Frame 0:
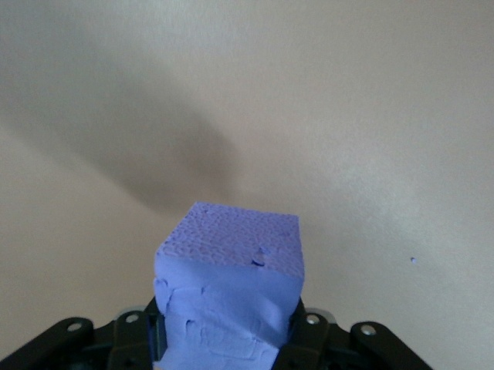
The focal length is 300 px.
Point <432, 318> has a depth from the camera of 30 centimetres.
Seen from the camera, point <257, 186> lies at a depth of 25 centimetres.
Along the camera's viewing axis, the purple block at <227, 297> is 12 centimetres out.
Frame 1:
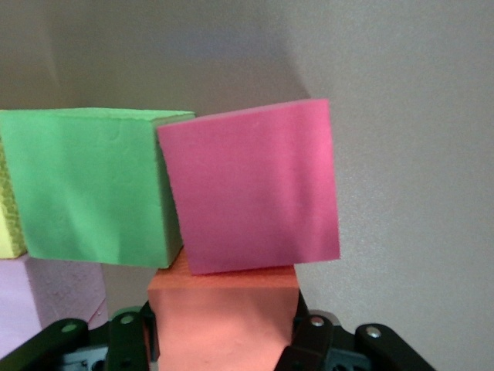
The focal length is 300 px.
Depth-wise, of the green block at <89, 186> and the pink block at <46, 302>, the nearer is the green block.
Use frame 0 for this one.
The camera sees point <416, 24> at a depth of 21 centimetres.
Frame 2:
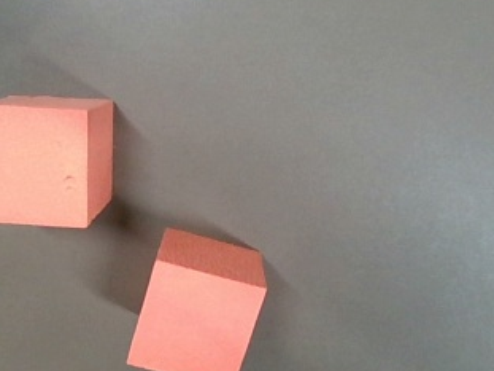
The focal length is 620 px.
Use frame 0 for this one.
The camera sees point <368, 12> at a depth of 21 centimetres.
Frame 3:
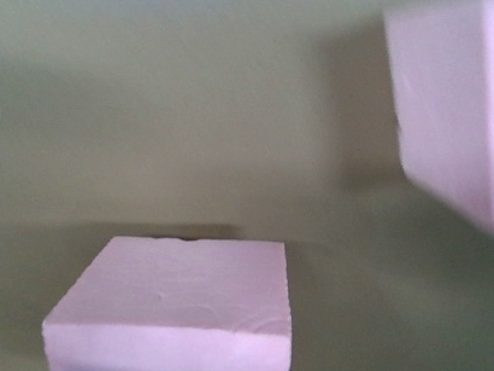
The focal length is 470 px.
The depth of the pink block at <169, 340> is 11 centimetres.
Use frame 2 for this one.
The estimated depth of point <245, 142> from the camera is 36 centimetres.
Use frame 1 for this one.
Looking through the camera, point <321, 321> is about 11 centimetres away.
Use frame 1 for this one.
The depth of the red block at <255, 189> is 10 centimetres.
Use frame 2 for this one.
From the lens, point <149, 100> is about 35 centimetres away.
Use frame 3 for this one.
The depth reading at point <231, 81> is 18 centimetres.
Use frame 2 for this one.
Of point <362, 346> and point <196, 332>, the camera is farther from point <362, 346>.
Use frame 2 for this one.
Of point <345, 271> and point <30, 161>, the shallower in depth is point <30, 161>.
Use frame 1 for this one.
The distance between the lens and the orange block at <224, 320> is 12 centimetres.
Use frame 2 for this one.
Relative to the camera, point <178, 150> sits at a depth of 36 centimetres.
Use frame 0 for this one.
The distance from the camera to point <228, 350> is 13 centimetres.
